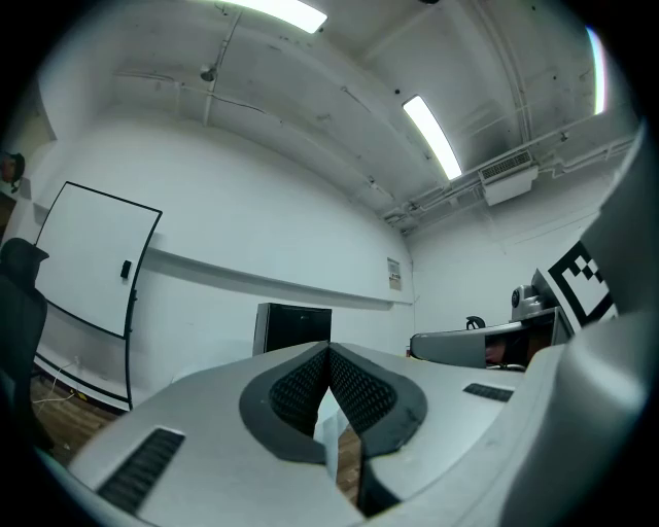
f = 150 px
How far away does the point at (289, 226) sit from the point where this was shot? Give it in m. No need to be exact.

~1.6 meters

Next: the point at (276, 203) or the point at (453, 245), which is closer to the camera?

the point at (276, 203)

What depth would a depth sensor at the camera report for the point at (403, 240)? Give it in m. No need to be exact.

~3.2 meters

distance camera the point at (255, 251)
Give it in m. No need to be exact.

~1.3 meters

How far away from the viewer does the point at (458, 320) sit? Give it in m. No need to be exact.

~2.1 meters

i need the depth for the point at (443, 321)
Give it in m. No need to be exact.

~2.3 meters

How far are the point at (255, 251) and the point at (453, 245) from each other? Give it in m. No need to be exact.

~3.2 meters

